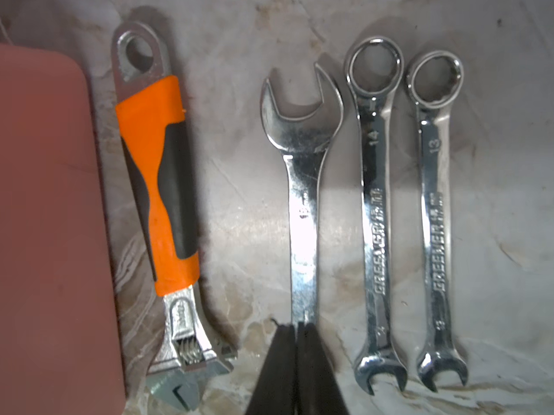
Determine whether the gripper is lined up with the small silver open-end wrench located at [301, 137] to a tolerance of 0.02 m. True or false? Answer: false
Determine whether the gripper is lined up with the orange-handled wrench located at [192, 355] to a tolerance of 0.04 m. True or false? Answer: false
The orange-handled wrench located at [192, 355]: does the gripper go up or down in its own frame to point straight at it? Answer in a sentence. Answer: In the tool frame, the vertical direction toward the orange-handled wrench located at [192, 355] is down.
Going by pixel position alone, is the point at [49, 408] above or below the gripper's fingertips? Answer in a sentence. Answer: The point at [49, 408] appears below the gripper's fingertips in the photo.
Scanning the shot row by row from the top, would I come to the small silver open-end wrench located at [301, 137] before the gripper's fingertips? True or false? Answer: True.
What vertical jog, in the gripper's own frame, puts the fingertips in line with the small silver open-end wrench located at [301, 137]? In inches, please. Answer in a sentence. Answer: For the arm to point straight at the small silver open-end wrench located at [301, 137], its up/down shift in the gripper's own frame is 1.7 in up.
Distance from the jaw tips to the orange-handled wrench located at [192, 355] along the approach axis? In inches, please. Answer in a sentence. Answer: The forward offset of the orange-handled wrench located at [192, 355] from the gripper's fingertips along the tool axis is 1.6 in.
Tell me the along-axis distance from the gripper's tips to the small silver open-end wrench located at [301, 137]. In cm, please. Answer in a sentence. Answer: Ignoring sideways offset, the small silver open-end wrench located at [301, 137] is ahead of the fingertips along the approach axis by 6.1 cm.
